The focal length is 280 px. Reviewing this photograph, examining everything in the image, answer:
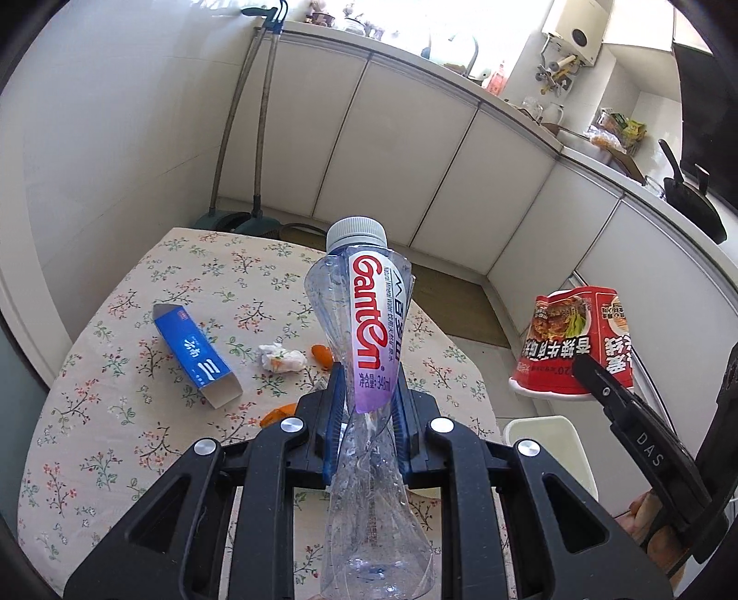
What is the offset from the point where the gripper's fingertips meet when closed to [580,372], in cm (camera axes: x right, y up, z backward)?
(14.4, -1.3, -1.8)

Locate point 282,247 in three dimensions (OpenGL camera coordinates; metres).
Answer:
(-0.154, 0.098, -0.490)

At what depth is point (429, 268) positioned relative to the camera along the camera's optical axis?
1.224 m

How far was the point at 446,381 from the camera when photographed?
1.361ft

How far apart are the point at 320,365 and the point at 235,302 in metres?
0.150

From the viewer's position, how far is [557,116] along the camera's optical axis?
3.355 feet

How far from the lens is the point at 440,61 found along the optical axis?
92.8 centimetres

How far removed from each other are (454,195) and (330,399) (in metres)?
1.043

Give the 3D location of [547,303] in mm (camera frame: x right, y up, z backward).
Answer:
(148, -1, -202)

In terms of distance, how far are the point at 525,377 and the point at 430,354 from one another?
25.7cm

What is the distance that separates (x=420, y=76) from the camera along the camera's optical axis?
2.279 feet

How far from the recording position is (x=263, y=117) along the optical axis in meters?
0.611

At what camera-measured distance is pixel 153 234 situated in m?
0.561

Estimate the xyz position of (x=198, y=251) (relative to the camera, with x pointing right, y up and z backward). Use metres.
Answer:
(-0.288, 0.084, -0.414)

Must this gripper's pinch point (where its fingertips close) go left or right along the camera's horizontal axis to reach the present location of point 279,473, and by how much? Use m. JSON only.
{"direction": "left", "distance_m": 0.021}

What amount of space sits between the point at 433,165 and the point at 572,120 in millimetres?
972

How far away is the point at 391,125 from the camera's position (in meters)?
0.810

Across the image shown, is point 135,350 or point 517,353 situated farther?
point 517,353

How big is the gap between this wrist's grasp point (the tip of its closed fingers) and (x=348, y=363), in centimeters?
2.7

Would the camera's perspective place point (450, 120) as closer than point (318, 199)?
Yes

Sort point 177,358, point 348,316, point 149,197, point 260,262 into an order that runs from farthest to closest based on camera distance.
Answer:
point 149,197 > point 260,262 > point 177,358 > point 348,316

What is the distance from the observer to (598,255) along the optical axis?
0.648 m

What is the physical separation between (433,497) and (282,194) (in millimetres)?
1005

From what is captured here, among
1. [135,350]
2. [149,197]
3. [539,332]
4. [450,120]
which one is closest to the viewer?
[539,332]

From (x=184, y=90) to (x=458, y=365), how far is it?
0.843 m

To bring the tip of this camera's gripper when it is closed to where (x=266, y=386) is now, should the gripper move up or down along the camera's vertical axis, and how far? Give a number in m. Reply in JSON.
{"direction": "down", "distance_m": 0.064}

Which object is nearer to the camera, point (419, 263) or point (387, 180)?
point (387, 180)
